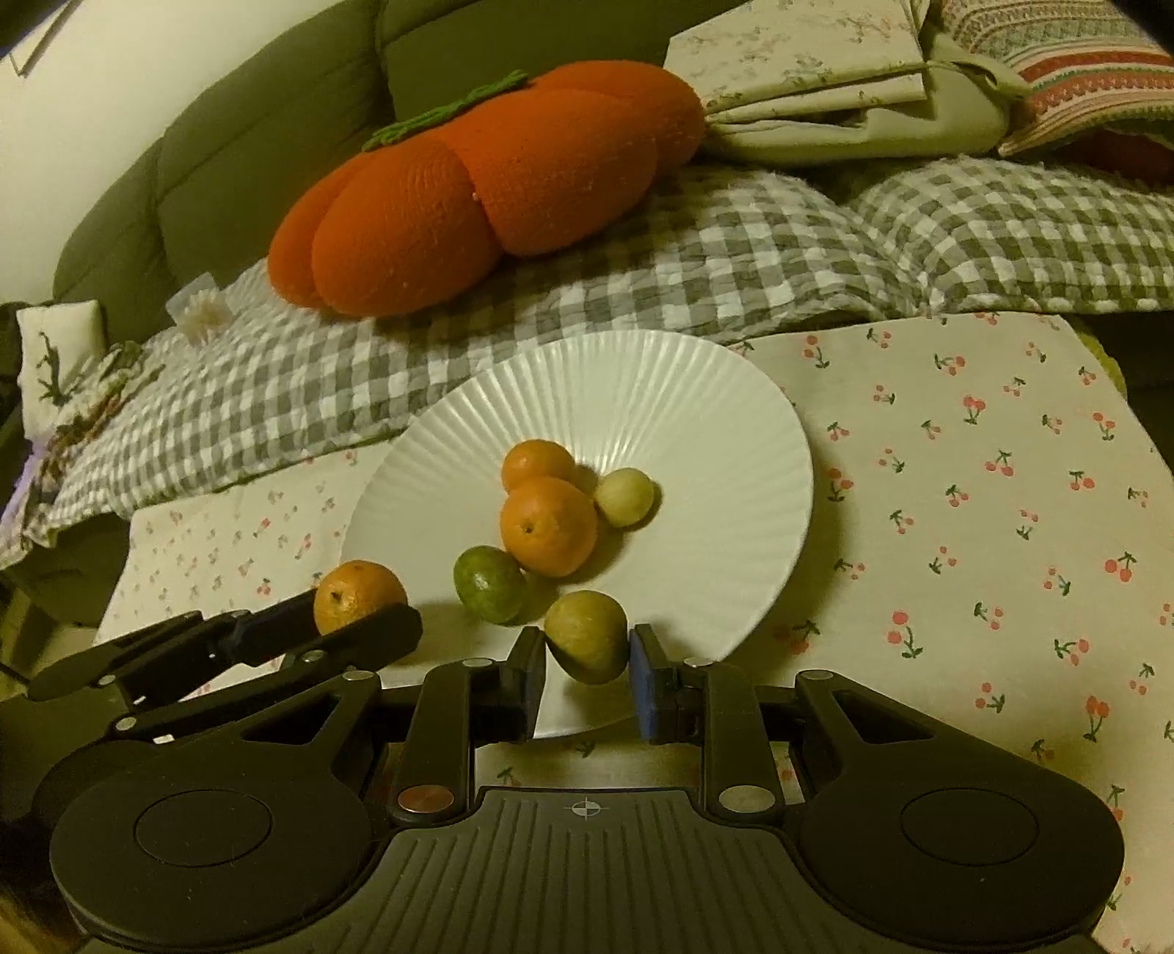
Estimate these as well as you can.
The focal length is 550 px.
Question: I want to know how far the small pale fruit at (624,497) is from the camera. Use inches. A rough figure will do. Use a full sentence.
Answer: The small pale fruit at (624,497) is at a depth of 9 inches.

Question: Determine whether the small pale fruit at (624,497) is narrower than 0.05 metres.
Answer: yes

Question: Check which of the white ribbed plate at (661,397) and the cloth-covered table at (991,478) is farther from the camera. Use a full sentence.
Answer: Between the cloth-covered table at (991,478) and the white ribbed plate at (661,397), the one that lies farther from the camera is the white ribbed plate.

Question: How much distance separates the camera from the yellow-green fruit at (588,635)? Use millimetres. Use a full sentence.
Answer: The z-distance from the camera to the yellow-green fruit at (588,635) is 132 millimetres.

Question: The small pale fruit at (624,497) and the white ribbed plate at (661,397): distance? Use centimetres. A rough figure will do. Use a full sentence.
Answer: The estimated distance from the white ribbed plate at (661,397) to the small pale fruit at (624,497) is 6 centimetres.

